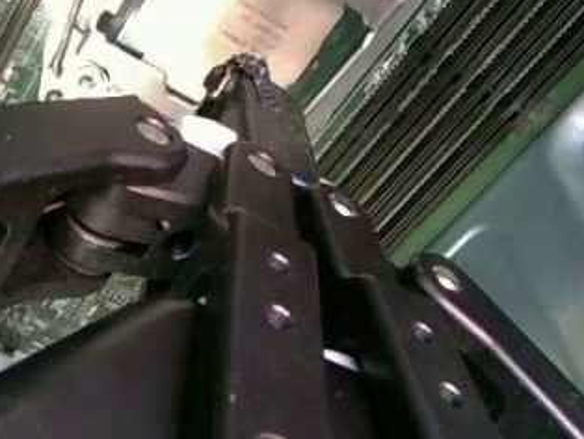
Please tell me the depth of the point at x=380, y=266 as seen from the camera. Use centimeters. 11.8 centimeters.
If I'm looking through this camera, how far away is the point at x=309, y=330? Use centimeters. 8.8 centimeters.
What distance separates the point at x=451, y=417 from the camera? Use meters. 0.087 meters.
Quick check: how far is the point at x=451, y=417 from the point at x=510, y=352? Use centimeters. 3.6 centimeters.
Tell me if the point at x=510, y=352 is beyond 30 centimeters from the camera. No.
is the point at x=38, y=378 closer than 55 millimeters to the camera No.
